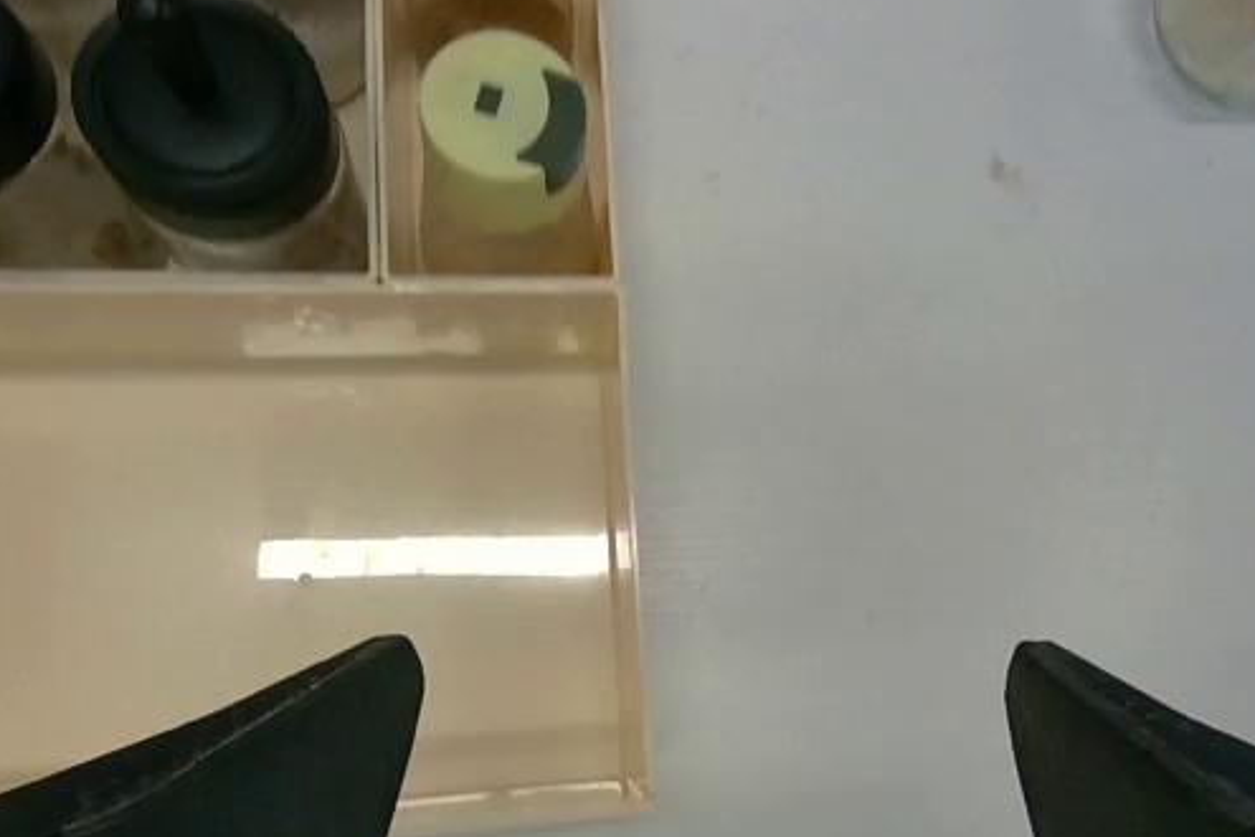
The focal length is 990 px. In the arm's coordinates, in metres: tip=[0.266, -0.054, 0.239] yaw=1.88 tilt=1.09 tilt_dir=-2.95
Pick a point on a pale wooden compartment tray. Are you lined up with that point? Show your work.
Pale wooden compartment tray: at (622, 559)
Spot straight below the gripper: (596, 704)
Error right in the picture ≈ 0.007 m
Error up in the picture ≈ 0.054 m
Picture right, in the arm's axes = (cos(yaw), sin(yaw)) = (cos(1.88), sin(1.88)) = (-0.304, 0.953)
Picture up, in the arm's axes = (-sin(yaw), cos(yaw)) = (-0.953, -0.304)
Move = error right × picture right + error up × picture up = 0.007 × (-0.304, 0.953) + 0.054 × (-0.953, -0.304) = (-0.054, -0.010) m
Goal = tip + move = (0.266, -0.054) + (-0.054, -0.010) = (0.212, -0.064) m
Length of the move = √((-0.054)² + (-0.010)²) = 0.055 m
Lined up (within 0.02 m)? 0.055 ≥ 0.02, so no
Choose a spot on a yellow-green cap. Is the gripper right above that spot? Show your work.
Yellow-green cap: at (510, 120)
Spot straight below the gripper: (596, 704)
Error right in the picture ≈ -0.040 m
Error up in the picture ≈ 0.158 m
Picture right, in the arm's axes = (cos(yaw), sin(yaw)) = (cos(1.88), sin(1.88)) = (-0.304, 0.953)
Picture up, in the arm's axes = (-sin(yaw), cos(yaw)) = (-0.953, -0.304)
Move = error right × picture right + error up × picture up = -0.040 × (-0.304, 0.953) + 0.158 × (-0.953, -0.304) = (-0.138, -0.086) m
Goal = tip + move = (0.266, -0.054) + (-0.138, -0.086) = (0.128, -0.140) m
Length of the move = √((-0.138)² + (-0.086)²) = 0.163 m
Lined up (within 0.02 m)? 0.163 ≥ 0.02, so no
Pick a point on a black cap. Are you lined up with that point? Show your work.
Black cap: at (206, 110)
Spot straight below the gripper: (596, 704)
Error right in the picture ≈ -0.117 m
Error up in the picture ≈ 0.149 m
Picture right, in the arm's axes = (cos(yaw), sin(yaw)) = (cos(1.88), sin(1.88)) = (-0.304, 0.953)
Picture up, in the arm's axes = (-sin(yaw), cos(yaw)) = (-0.953, -0.304)
Move = error right × picture right + error up × picture up = -0.117 × (-0.304, 0.953) + 0.149 × (-0.953, -0.304) = (-0.106, -0.157) m
Goal = tip + move = (0.266, -0.054) + (-0.106, -0.157) = (0.160, -0.211) m
Length of the move = √((-0.106)² + (-0.157)²) = 0.189 m
Lined up (within 0.02 m)? 0.189 ≥ 0.02, so no
